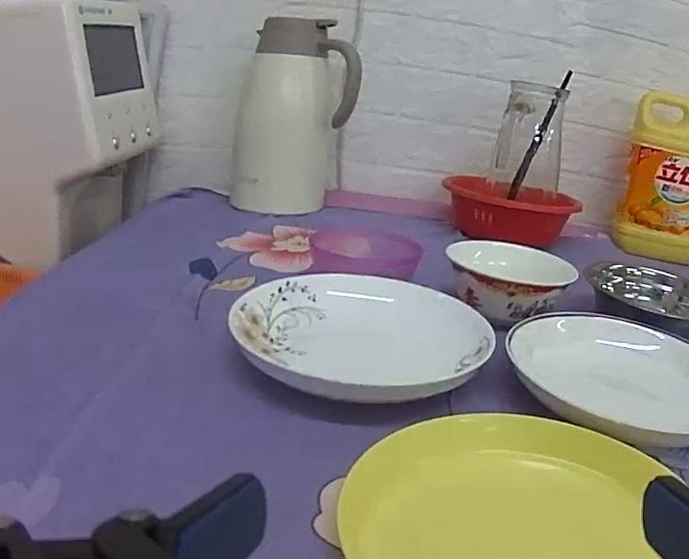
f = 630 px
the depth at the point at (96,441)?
31.3 cm
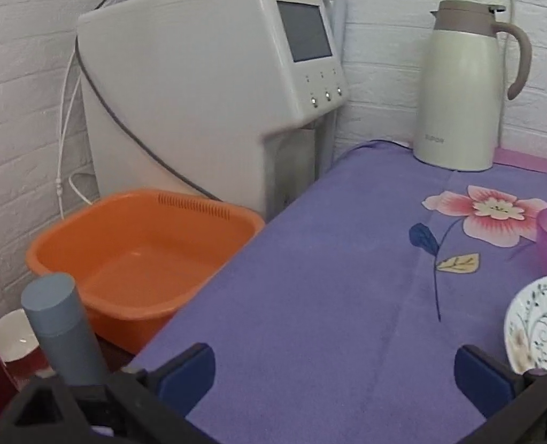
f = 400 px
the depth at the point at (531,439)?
6.0 cm
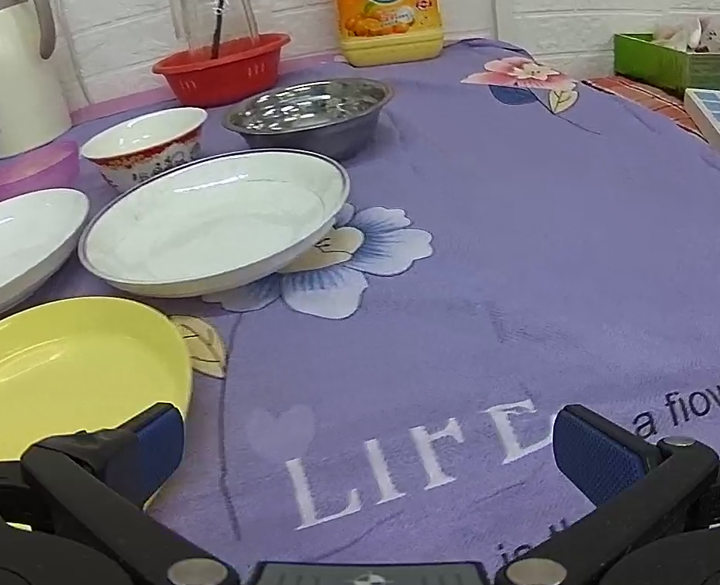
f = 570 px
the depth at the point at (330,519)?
18.9 cm
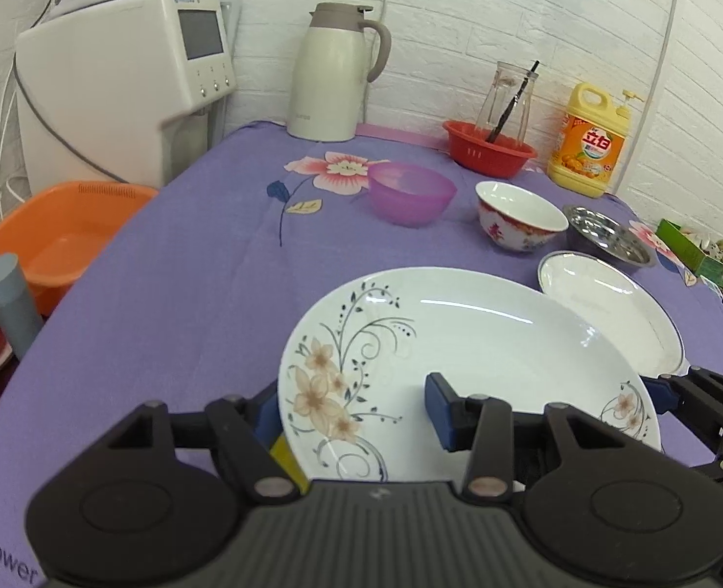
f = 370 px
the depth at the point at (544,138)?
70.0 cm
